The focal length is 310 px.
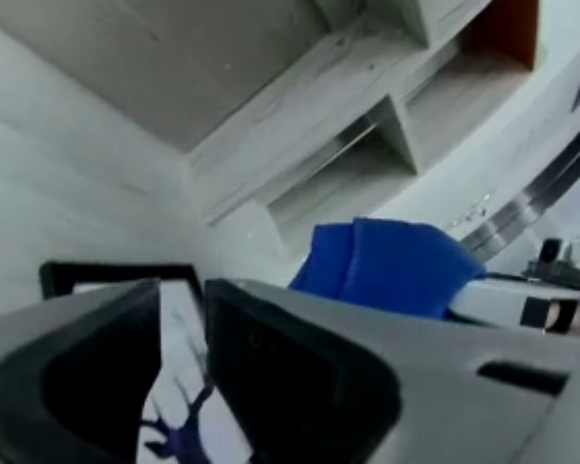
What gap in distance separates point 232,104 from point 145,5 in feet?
0.620

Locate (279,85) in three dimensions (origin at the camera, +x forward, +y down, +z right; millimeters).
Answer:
(400, -197, -6)

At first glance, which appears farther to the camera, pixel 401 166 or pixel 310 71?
pixel 401 166

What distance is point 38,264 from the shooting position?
15.9cm

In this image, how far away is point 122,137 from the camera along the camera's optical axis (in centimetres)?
31.4

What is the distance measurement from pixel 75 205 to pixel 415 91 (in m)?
0.618

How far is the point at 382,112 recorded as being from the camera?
0.441 meters

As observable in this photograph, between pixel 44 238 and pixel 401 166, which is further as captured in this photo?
pixel 401 166

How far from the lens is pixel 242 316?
95 millimetres

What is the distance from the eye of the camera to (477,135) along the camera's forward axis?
0.944m

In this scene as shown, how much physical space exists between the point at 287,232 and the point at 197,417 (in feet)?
1.511

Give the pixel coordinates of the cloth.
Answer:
(382,260)

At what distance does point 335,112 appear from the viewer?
1.149 ft

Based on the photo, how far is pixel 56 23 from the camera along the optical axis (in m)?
0.210

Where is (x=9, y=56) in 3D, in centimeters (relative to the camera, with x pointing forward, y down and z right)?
(18.2, -15.6, -26.2)

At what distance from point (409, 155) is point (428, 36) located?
0.722 feet

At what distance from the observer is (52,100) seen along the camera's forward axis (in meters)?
0.223

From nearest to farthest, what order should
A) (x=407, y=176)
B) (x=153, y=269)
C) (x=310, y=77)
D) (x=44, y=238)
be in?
(x=44, y=238) → (x=153, y=269) → (x=310, y=77) → (x=407, y=176)
